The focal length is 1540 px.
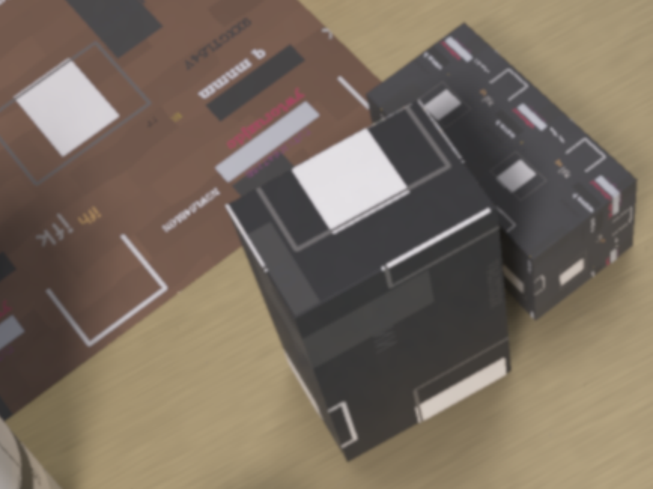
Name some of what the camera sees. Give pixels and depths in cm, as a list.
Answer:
- box (381,277): 64.0 cm

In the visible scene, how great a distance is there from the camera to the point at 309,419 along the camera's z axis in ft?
2.605

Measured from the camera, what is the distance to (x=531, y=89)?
78.6 cm

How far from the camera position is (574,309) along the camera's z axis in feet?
2.633

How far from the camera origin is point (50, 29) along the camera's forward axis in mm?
939

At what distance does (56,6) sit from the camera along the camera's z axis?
0.947 metres

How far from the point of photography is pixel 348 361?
0.687 m

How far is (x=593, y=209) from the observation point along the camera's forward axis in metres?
0.749
